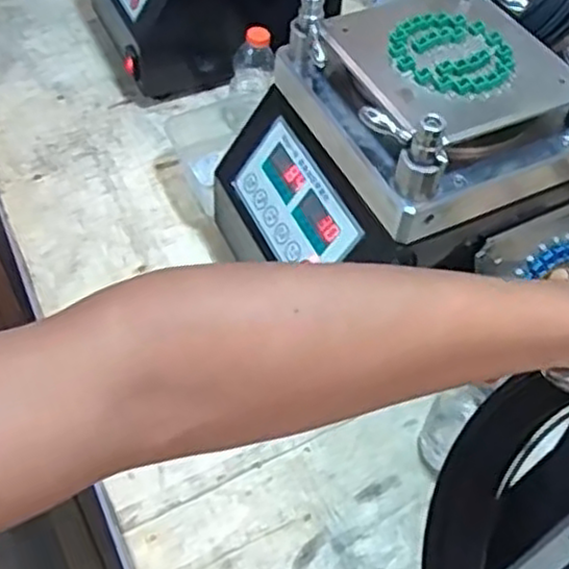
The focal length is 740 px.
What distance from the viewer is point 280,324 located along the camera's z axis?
0.303m

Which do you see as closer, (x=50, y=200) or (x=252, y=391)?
(x=252, y=391)

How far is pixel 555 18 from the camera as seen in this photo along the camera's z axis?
87.9 centimetres

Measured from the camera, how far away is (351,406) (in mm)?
332

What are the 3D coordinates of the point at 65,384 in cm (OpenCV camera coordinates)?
(-7.7, 3.3, 27.2)

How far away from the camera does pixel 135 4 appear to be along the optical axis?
0.833m

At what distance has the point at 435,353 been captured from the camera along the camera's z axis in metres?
0.326

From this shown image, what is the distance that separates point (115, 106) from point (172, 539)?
1.722ft

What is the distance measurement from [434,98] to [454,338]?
28.5cm

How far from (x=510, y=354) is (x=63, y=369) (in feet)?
0.636

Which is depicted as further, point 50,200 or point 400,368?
point 50,200

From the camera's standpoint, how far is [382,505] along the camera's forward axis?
2.152 feet

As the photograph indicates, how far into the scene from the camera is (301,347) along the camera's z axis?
306 mm

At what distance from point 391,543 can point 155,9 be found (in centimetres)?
61.8

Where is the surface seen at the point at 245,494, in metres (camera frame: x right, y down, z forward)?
(-0.032, 0.169, 0.655)

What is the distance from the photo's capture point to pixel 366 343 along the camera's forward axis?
0.314 meters

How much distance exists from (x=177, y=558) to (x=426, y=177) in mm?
355

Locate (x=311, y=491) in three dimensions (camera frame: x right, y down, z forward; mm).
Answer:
(23, 168, 658)

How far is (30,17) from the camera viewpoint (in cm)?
100.9
